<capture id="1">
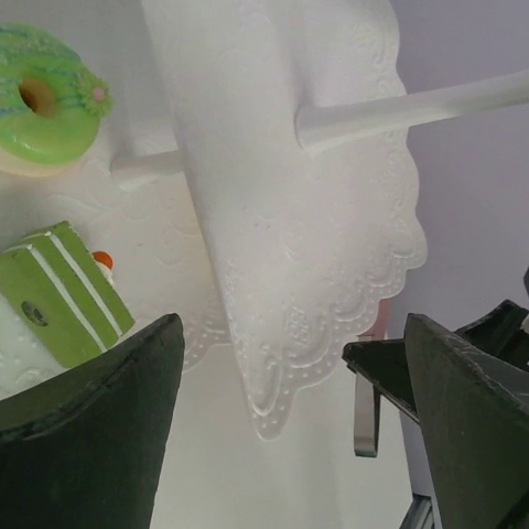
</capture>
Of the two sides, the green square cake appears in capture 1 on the left.
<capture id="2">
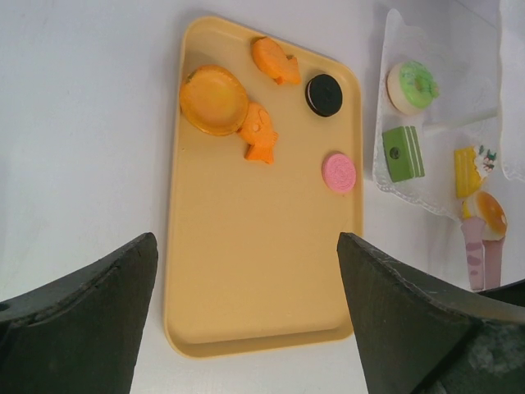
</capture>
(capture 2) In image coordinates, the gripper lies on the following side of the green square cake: left.
